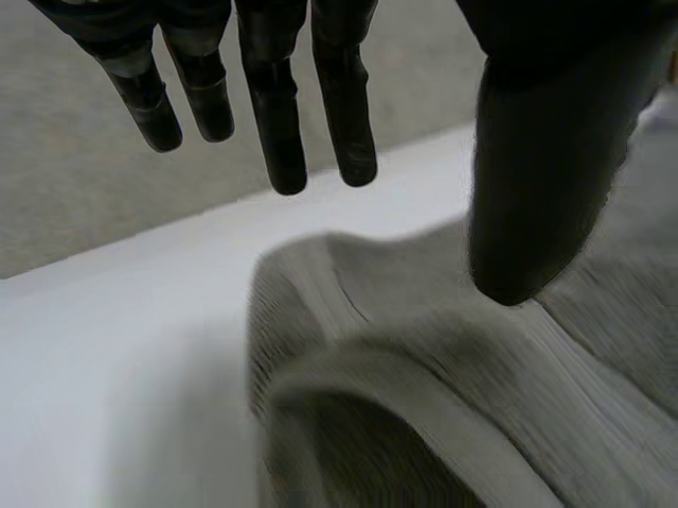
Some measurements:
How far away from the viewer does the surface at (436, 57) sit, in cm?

79

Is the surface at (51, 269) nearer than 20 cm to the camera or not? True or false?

false

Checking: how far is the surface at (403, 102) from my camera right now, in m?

0.78

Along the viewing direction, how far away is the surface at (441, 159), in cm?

71

